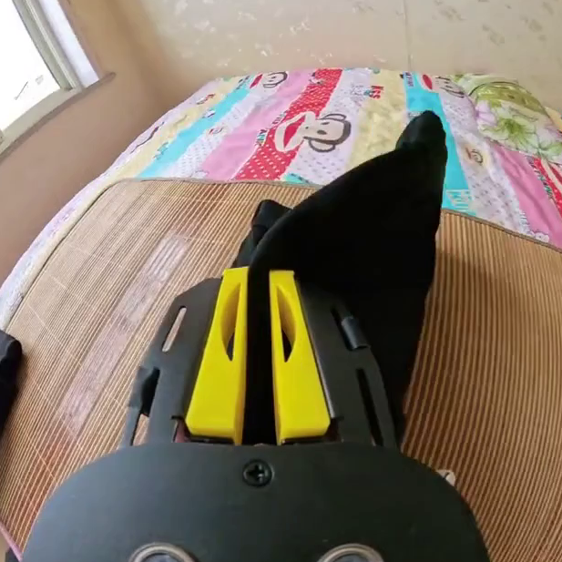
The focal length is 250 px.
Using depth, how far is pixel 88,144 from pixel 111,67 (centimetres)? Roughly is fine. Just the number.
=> 42
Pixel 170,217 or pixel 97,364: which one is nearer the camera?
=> pixel 97,364
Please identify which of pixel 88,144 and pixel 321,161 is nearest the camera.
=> pixel 321,161
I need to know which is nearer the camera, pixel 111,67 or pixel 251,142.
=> pixel 251,142
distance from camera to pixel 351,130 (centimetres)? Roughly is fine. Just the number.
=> 47
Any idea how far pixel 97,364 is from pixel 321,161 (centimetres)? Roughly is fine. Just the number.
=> 50
